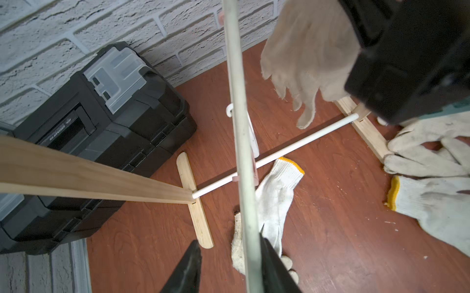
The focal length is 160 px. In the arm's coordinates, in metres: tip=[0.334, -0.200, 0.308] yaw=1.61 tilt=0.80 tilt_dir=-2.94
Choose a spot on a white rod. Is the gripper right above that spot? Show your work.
White rod: pixel (348, 119)
Where the gripper would land: (253, 218)
Gap right in the picture: about 0.224 m
Gap up in the picture: about 0.200 m
Picture right, in the arm's axes = (cos(yaw), sin(yaw)) = (cos(1.61), sin(1.61)) = (-0.039, 0.999)
Picture up, in the arm's axes = (-sin(yaw), cos(yaw)) = (-0.999, -0.039)
Move = gap right * picture right + gap up * picture up = 0.224 * (-0.039, 0.999) + 0.200 * (-0.999, -0.039) = (-0.209, 0.216) m
Target = tip + move = (0.334, -0.200) + (-0.209, 0.216) = (0.125, 0.016) m
Distance to move = sqrt((-0.209)^2 + 0.216^2) = 0.301 m
Lined up (within 0.02 m)? 0.301 >= 0.02, so no
